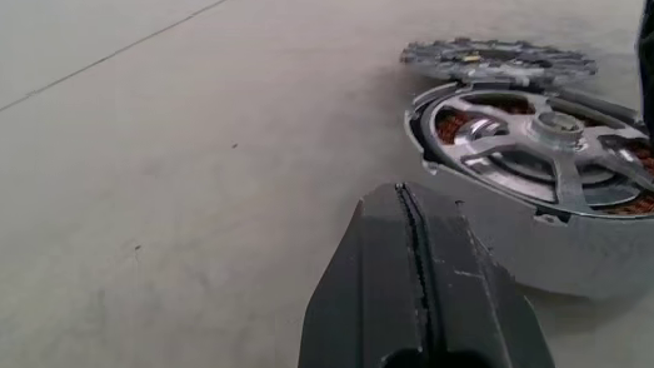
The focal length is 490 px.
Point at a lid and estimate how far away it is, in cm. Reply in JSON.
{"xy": [464, 60], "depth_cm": 23.2}
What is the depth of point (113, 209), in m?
0.194
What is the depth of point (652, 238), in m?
0.125
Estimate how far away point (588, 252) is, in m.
0.128
